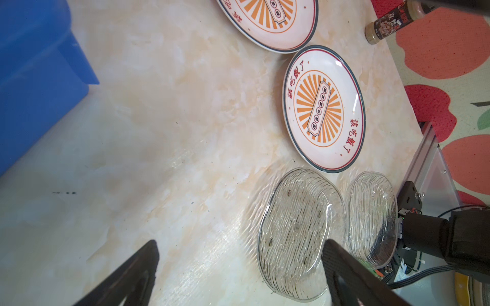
The distance separating the white dark-rimmed plate at (322, 97) from the fingertips is 0.26 m.
The side offset from the fingertips to the blue bin at (46, 72) works out to 0.10 m to the left.
The gripper's vertical error to the blue bin at (46, 72), expressed in its own frame, is 0.08 m up.
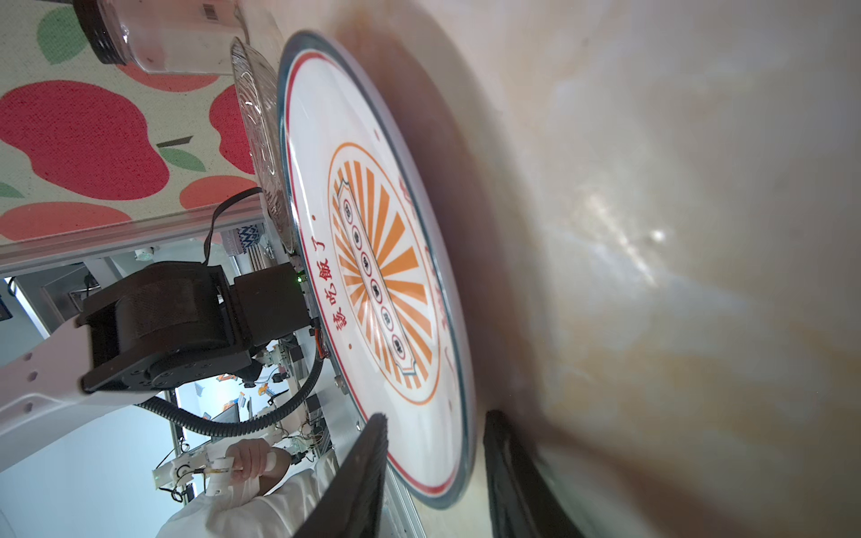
The distance separating the glossy sunburst plate at (372, 249) from the fingertips is 0.07 m.
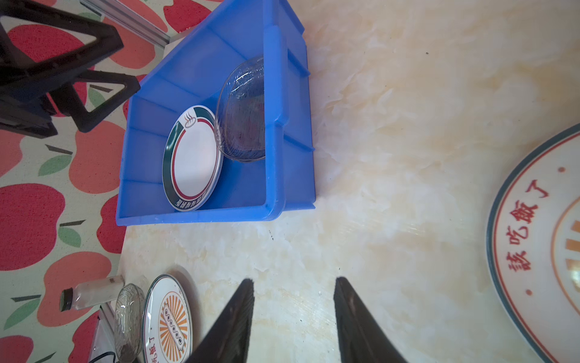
The distance separating the blue plastic bin at (250, 28) from the fingertips is 0.29 m.
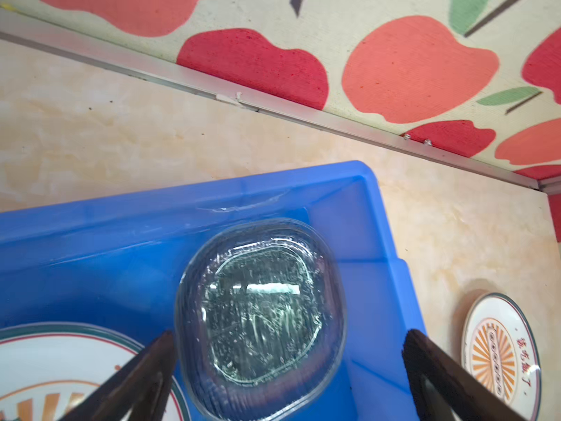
The distance separating the blue plastic bin at (89, 260) from the fingertips is 0.17 m.
